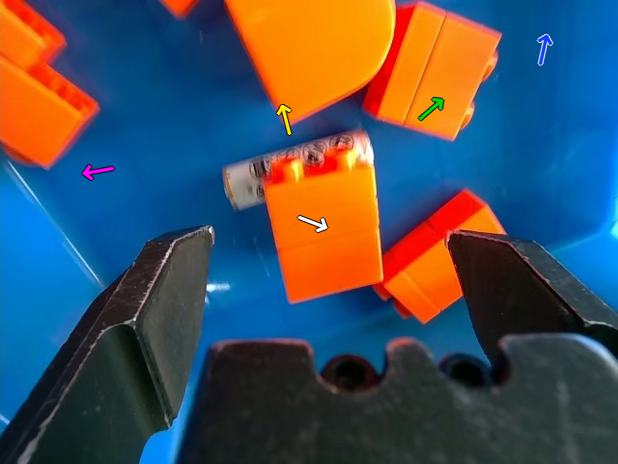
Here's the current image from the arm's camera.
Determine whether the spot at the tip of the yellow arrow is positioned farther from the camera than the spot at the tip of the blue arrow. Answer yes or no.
no
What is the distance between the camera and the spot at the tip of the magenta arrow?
approx. 0.123 m
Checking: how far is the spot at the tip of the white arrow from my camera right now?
approx. 0.113 m
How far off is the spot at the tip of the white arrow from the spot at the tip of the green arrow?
approx. 0.049 m
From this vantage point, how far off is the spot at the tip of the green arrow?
approx. 0.108 m
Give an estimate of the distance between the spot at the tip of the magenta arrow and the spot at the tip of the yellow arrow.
approx. 0.075 m
